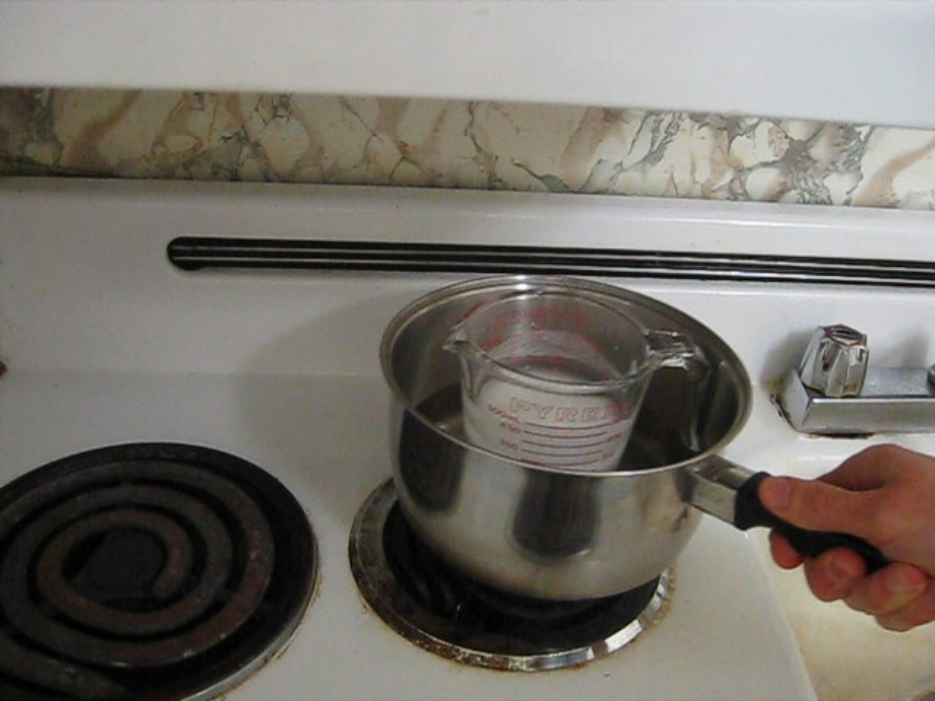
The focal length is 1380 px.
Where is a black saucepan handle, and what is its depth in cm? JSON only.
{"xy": [794, 533], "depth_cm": 72.6}
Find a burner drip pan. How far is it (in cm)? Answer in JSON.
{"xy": [481, 606], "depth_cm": 78.9}
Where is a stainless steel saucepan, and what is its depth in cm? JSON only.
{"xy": [573, 504], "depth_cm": 70.9}
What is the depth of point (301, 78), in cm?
59.3
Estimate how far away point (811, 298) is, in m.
0.952
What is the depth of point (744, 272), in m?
0.942
